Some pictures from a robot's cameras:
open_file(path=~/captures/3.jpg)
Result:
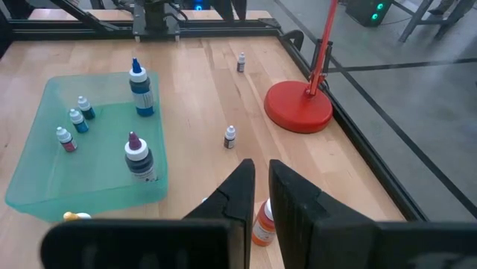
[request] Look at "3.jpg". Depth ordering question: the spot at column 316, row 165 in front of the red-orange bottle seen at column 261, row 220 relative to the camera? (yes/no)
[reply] no
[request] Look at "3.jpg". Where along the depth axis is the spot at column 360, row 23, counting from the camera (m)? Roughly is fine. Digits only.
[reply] 3.5
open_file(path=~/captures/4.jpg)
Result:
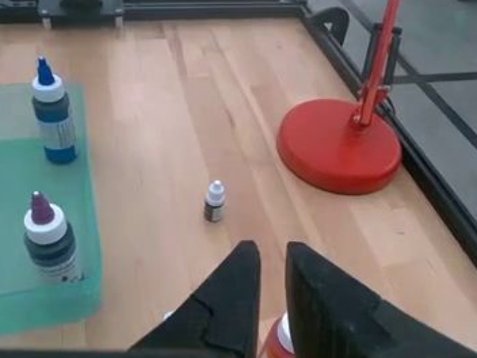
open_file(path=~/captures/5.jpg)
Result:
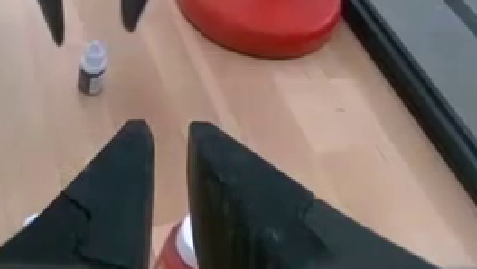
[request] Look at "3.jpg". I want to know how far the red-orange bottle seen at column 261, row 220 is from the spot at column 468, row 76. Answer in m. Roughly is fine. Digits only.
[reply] 3.7
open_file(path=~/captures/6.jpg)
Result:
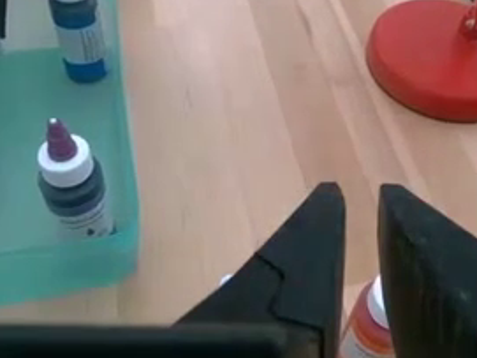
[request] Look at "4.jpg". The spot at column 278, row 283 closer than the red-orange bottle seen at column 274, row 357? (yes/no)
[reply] no
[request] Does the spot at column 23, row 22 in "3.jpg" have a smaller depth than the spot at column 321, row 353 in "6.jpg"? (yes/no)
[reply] no
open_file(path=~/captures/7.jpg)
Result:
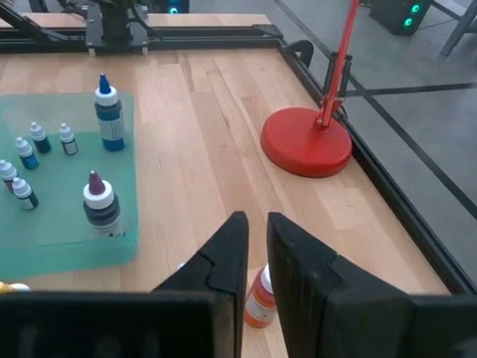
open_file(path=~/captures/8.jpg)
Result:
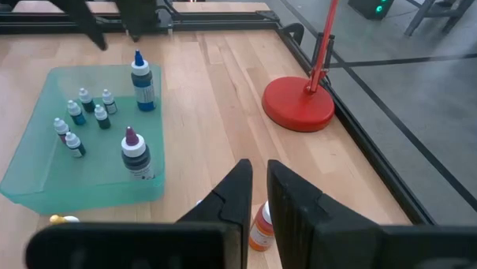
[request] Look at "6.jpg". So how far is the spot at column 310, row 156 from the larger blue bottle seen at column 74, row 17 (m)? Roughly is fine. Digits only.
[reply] 0.2
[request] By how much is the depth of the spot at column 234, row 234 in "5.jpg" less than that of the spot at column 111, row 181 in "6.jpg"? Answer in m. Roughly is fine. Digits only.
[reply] 0.3
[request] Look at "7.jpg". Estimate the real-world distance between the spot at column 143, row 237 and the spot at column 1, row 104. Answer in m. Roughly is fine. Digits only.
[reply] 0.3
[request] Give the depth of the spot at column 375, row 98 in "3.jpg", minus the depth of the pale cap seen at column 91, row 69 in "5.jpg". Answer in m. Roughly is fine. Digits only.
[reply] 1.8
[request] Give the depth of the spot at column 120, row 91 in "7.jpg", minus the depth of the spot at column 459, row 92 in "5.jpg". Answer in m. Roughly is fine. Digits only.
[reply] -1.4
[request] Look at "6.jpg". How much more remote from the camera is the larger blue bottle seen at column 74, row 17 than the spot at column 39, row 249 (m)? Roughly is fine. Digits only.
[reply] 0.1
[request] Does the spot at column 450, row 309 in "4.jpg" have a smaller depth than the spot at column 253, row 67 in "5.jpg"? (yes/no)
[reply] yes
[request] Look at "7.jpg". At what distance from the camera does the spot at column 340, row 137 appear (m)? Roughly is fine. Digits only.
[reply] 0.5
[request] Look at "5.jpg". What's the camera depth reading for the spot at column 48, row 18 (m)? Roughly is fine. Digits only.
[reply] 0.4
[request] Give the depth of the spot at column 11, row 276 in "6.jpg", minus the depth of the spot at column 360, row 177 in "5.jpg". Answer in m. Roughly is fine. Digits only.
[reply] -0.1
